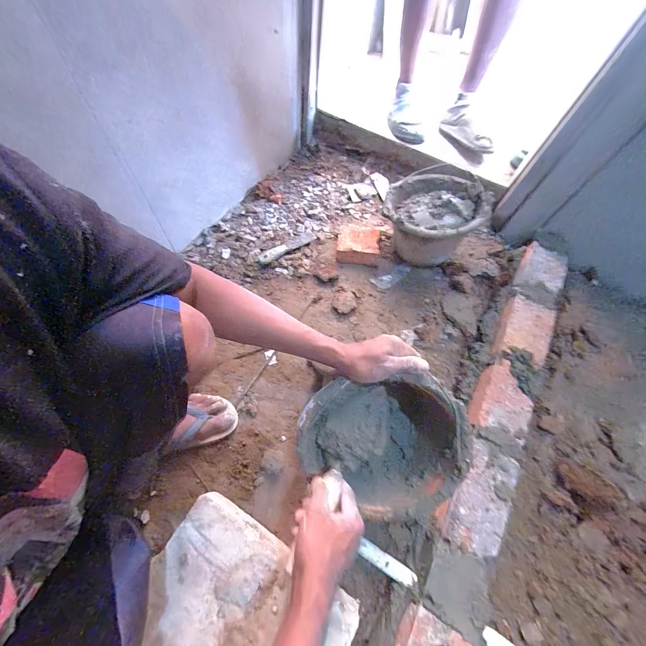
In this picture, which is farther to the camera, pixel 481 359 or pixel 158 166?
pixel 481 359

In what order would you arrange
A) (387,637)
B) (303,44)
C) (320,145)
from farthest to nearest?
(320,145)
(303,44)
(387,637)

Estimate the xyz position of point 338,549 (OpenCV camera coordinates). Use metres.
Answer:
(0.017, 0.250, 0.314)

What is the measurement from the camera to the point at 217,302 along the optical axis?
37.9 centimetres

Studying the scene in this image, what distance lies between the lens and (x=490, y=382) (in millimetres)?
634

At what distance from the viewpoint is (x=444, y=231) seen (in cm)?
66.8

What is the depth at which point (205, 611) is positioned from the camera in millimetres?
407

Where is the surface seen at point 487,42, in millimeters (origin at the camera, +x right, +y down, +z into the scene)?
(453, -769, 780)

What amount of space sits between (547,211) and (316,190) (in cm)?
70.2

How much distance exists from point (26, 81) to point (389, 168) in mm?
954

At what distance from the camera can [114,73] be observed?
1.640 feet

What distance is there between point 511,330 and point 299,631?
2.302 ft

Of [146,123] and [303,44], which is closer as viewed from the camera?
[146,123]

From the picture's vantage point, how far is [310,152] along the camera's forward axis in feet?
3.563

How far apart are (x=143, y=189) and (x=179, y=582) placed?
741mm

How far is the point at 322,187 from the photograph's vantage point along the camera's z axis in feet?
3.290

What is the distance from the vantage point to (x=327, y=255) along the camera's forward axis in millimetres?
836

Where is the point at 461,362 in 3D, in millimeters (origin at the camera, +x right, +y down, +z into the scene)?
(348, 99, 714)

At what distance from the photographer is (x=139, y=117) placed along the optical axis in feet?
1.864

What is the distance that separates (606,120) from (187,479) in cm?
118.8

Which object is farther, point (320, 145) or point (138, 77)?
point (320, 145)

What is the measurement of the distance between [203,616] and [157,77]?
933mm

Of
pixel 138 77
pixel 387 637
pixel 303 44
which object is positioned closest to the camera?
pixel 387 637
